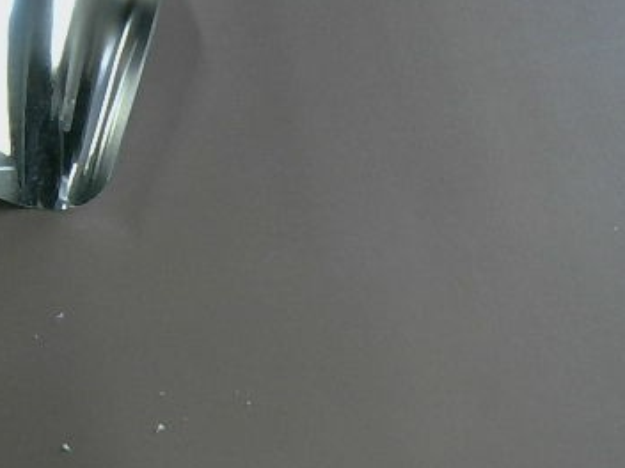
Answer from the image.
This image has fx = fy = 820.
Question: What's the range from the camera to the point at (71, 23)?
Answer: around 0.356 m

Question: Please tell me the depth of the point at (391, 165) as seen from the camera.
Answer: around 0.372 m

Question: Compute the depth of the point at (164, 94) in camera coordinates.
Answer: around 0.375 m

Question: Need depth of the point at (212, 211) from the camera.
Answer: around 0.368 m

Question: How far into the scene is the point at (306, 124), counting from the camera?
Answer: around 0.374 m

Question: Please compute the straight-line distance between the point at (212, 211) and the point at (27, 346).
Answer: around 0.096 m

